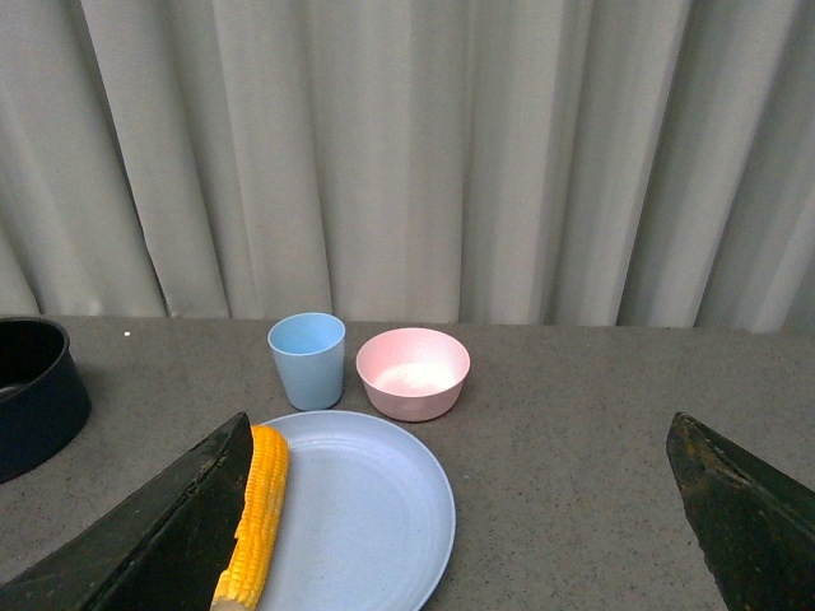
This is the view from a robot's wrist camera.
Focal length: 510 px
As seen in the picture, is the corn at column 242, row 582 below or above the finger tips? Below.
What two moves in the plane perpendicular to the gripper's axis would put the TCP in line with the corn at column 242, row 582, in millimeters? Left by 118 millimeters, down by 253 millimeters.
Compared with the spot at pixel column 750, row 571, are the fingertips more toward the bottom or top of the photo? Top.
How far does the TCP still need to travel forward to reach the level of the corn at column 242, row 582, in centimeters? ~12.3 centimeters.
